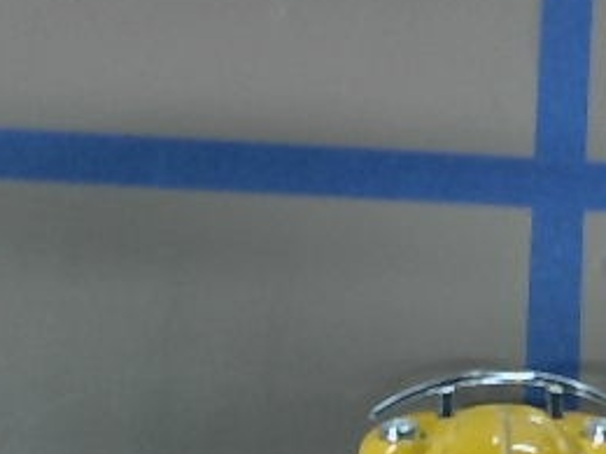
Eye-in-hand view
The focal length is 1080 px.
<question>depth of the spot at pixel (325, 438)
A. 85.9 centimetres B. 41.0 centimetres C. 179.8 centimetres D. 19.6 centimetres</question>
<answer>D. 19.6 centimetres</answer>
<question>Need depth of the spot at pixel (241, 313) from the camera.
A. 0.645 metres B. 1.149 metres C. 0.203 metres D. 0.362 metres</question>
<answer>C. 0.203 metres</answer>
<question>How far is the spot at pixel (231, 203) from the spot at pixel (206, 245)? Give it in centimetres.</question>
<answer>0.9 centimetres</answer>
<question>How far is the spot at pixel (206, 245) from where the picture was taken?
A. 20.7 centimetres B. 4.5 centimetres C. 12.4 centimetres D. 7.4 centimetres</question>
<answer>A. 20.7 centimetres</answer>
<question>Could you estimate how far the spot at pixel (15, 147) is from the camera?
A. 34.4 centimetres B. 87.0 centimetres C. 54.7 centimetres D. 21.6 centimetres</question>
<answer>D. 21.6 centimetres</answer>
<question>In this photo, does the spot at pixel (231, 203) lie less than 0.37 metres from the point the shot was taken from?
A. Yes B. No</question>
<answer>A. Yes</answer>
